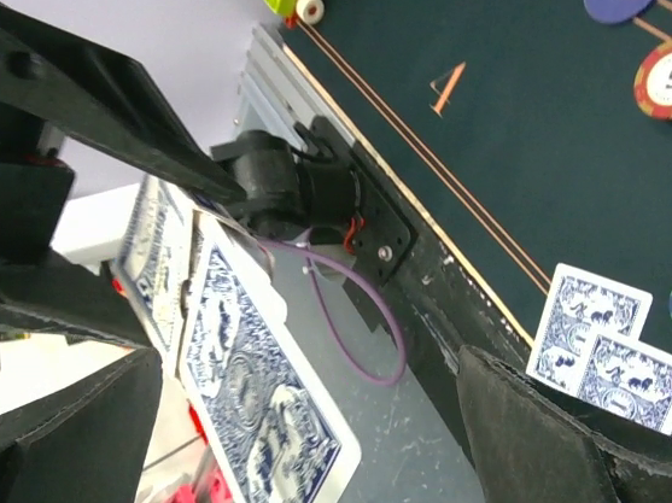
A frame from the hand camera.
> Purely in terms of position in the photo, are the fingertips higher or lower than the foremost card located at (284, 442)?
higher
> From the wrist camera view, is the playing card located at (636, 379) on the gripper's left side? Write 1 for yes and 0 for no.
0
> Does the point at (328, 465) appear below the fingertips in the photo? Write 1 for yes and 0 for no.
1
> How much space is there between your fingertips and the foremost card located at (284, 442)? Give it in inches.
0.9 inches
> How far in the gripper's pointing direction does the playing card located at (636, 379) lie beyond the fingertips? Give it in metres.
0.097 metres
